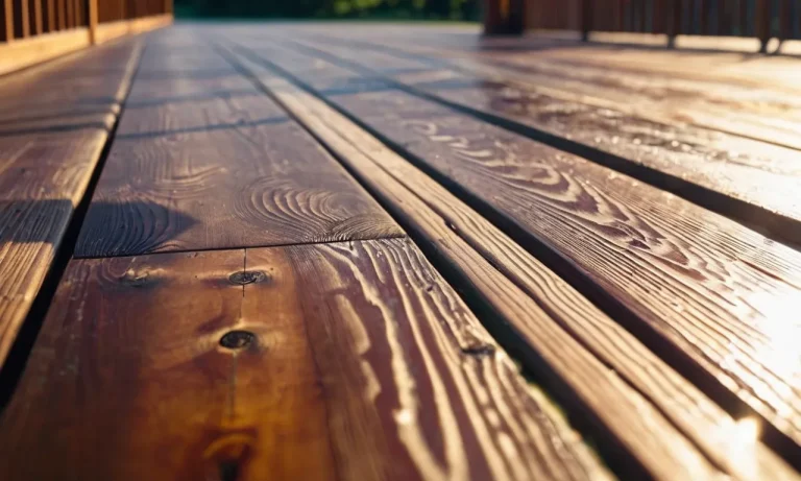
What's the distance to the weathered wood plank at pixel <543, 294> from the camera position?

0.965 meters

